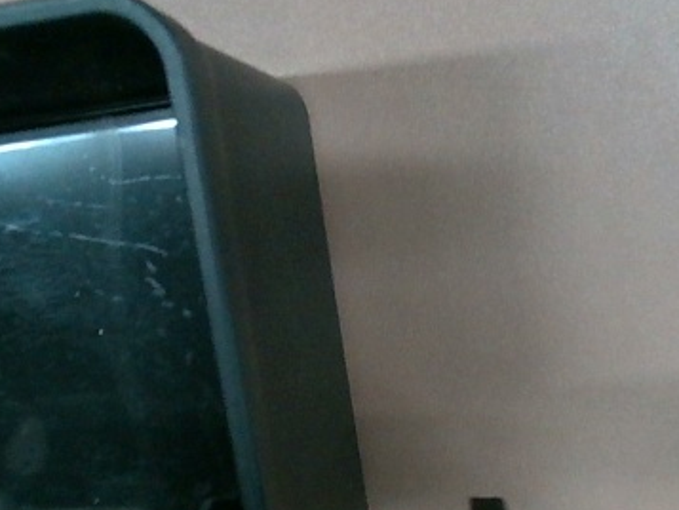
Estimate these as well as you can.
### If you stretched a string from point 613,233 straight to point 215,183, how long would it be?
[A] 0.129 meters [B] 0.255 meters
[A]

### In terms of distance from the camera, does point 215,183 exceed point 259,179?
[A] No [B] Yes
[A]

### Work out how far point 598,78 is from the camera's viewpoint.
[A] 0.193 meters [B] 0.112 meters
[A]

